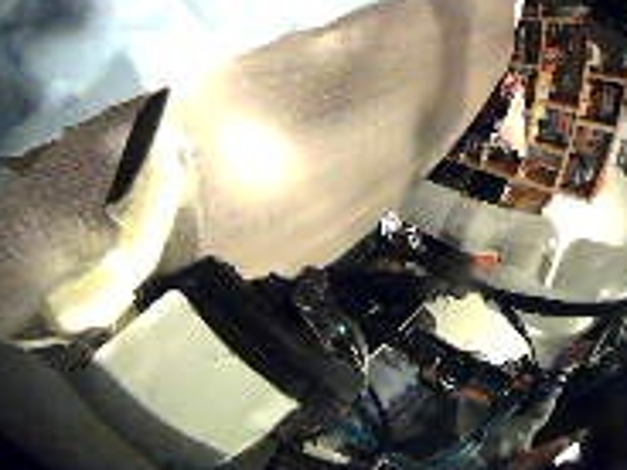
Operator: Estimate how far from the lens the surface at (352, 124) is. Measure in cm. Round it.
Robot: 21
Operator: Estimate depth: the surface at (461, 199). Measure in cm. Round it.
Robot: 46
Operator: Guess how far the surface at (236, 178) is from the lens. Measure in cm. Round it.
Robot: 17
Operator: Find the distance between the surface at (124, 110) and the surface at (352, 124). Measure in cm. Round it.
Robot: 18
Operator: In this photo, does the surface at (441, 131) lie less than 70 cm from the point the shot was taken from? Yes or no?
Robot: yes
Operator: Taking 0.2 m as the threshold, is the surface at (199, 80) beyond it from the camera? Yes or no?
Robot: no
